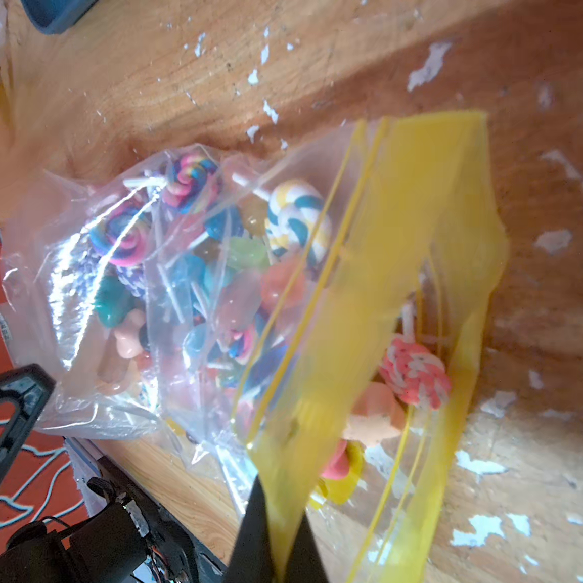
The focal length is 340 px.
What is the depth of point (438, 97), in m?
0.087
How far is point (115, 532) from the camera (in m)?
0.341
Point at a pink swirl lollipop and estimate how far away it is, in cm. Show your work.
Pixel: (412, 369)
Edge pixels: (403, 401), (429, 351)
Apparent size = sqrt((429 - 403)^2 + (401 - 351)^2) = 56 px
Actual size: about 1.7 cm
Depth = focal length * actual size / apparent size = 340 * 1.7 / 56 = 10.3 cm
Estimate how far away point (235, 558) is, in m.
0.066
